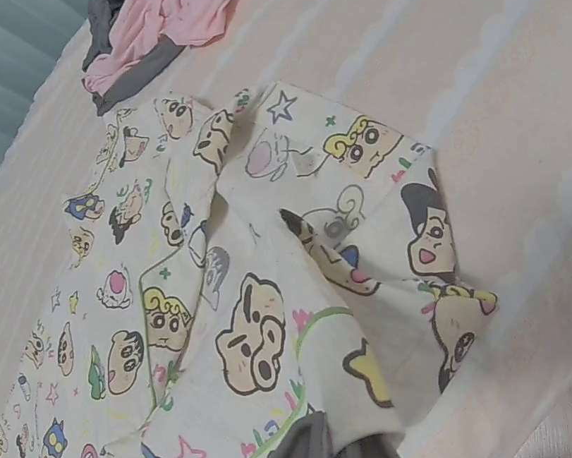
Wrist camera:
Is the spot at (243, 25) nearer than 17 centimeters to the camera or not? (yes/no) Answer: No
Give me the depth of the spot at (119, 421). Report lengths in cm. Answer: Approximately 23.7 centimeters
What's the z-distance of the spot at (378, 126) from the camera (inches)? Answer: Approximately 7.3 inches
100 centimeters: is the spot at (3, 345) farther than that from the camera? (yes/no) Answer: No
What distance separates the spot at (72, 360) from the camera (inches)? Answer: Approximately 13.1 inches
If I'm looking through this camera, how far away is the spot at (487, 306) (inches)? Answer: Approximately 4.4 inches
